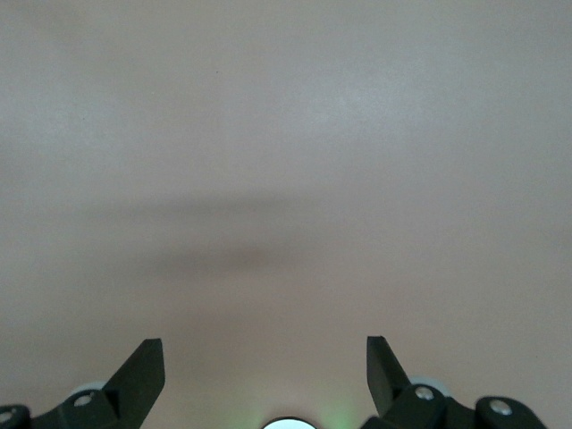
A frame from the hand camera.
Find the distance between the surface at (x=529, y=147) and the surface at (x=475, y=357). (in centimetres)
39.9cm
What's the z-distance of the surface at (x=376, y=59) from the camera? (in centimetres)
56.1cm
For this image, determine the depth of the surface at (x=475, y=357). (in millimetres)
659mm
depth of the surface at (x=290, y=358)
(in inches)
26.7in
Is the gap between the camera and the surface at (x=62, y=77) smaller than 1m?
yes
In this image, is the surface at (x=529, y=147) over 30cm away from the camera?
yes
